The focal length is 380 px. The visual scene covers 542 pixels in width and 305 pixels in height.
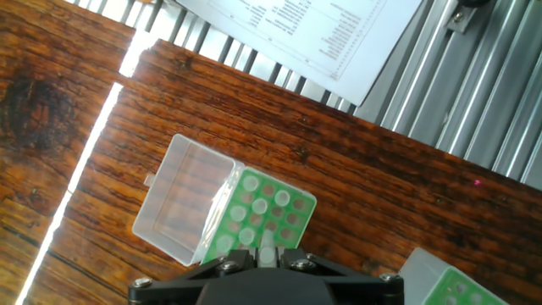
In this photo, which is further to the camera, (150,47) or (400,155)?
(150,47)

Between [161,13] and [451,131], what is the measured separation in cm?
44.6

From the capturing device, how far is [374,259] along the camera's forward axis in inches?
20.55

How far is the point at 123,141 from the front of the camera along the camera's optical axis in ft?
1.84

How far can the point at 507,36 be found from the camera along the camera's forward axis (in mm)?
524

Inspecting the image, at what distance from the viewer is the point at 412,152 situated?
1.722 ft

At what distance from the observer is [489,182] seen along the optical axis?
0.51 meters

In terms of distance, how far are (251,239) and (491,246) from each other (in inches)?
13.13

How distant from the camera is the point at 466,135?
0.52 m

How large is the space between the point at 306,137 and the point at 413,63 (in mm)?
180

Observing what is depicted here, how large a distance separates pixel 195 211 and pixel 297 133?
0.18 meters

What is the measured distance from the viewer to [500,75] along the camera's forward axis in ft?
1.72

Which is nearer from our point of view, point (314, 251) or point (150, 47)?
point (314, 251)

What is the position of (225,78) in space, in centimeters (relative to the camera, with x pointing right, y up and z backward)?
(-6.9, 10.2, -55.1)

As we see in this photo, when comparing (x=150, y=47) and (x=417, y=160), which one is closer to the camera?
(x=417, y=160)

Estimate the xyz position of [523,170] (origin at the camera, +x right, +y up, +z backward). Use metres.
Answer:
(0.335, -0.029, -0.515)

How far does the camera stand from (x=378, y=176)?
527 mm

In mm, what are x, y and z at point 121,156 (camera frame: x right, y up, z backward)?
(-222, -10, -559)

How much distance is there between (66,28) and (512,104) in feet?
2.12

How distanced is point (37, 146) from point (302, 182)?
0.40 meters

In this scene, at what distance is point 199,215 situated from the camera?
494 millimetres
